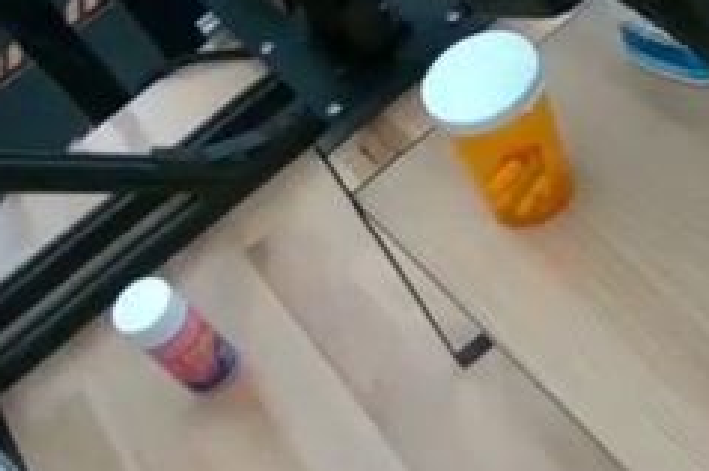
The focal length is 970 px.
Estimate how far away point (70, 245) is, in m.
0.689
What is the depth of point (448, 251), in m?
0.402
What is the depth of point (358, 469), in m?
0.543
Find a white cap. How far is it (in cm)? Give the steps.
Position in the image: (481, 84)
Edges: (426, 109), (538, 54)
Size in the image = sqrt((538 - 426)^2 + (109 - 54)^2) = 125 px
Actual size ≈ 4.5 cm
Depth = focal length * actual size / size in the image = 970 * 4.5 / 125 = 34.9 cm
